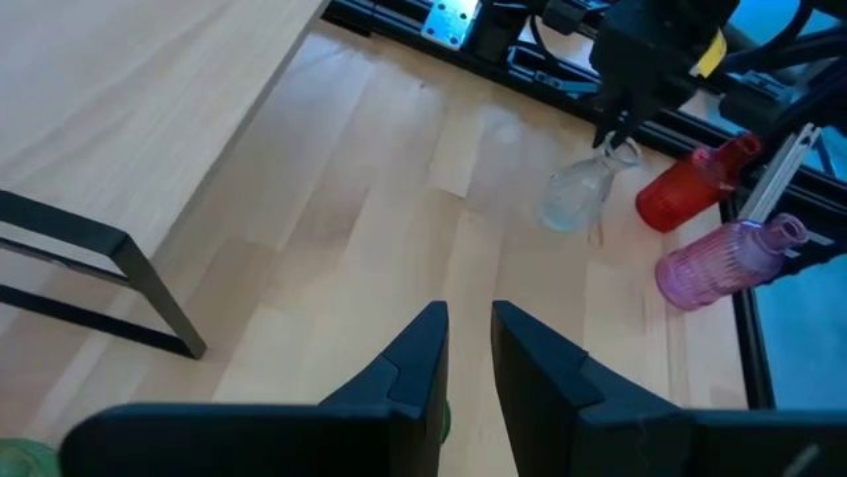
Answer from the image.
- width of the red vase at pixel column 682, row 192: 0.06 metres.
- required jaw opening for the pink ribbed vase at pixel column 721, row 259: 0.06 metres.
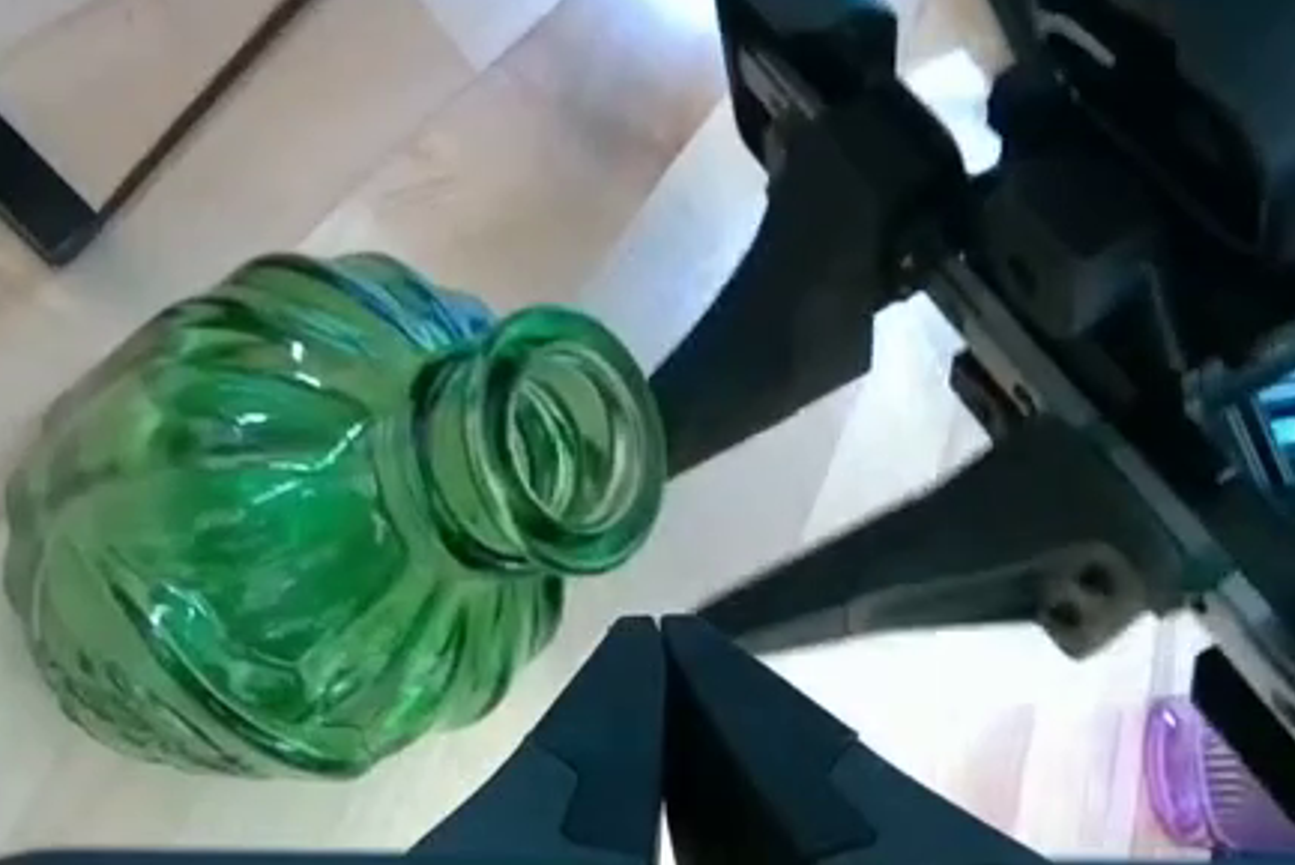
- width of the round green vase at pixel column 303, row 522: 0.08 metres.
